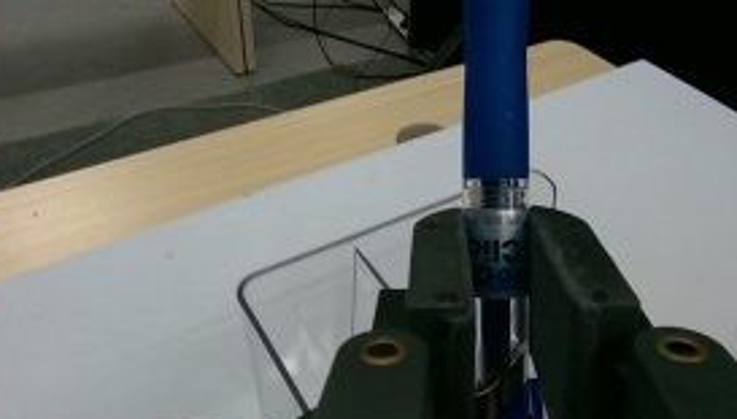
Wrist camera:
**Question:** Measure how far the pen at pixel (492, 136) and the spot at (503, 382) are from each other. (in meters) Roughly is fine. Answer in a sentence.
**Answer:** The real-world distance between the pen at pixel (492, 136) and the spot at (503, 382) is approximately 0.04 meters.

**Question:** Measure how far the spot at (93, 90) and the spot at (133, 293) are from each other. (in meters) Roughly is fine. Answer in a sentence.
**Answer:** The real-world distance between the spot at (93, 90) and the spot at (133, 293) is approximately 1.55 meters.

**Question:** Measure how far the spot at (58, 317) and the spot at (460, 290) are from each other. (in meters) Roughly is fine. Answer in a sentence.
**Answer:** The real-world distance between the spot at (58, 317) and the spot at (460, 290) is approximately 0.28 meters.

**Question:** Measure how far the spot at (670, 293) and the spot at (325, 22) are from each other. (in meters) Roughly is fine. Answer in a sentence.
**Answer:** The real-world distance between the spot at (670, 293) and the spot at (325, 22) is approximately 1.92 meters.

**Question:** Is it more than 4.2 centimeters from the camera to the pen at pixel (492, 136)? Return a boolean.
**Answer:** True

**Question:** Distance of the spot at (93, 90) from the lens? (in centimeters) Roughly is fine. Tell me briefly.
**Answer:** The spot at (93, 90) is at a depth of 169 centimeters.

